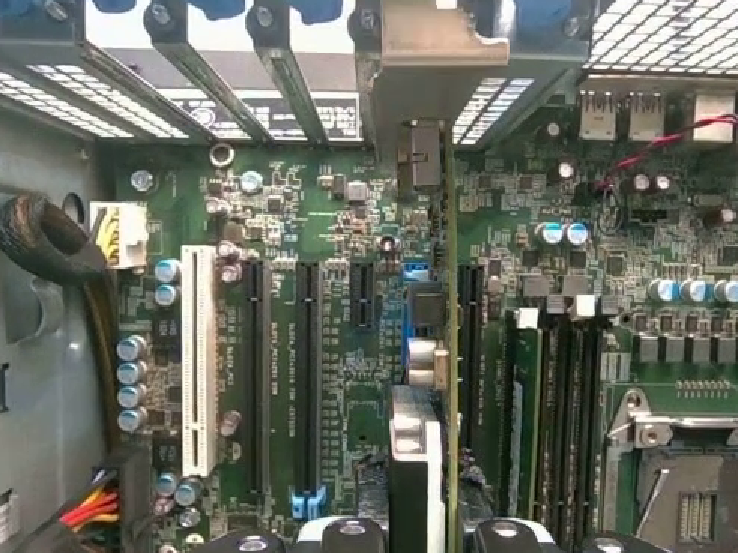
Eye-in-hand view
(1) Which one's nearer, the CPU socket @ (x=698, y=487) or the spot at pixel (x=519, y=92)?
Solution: the spot at pixel (x=519, y=92)
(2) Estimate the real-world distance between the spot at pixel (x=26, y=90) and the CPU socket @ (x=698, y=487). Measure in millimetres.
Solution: 267 mm
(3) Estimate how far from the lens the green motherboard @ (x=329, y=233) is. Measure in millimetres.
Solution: 230 mm
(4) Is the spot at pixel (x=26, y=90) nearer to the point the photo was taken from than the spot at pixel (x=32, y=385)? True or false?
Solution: true
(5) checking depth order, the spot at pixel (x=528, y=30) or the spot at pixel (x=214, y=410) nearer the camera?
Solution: the spot at pixel (x=528, y=30)
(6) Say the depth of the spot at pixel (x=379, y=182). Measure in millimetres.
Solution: 229 mm
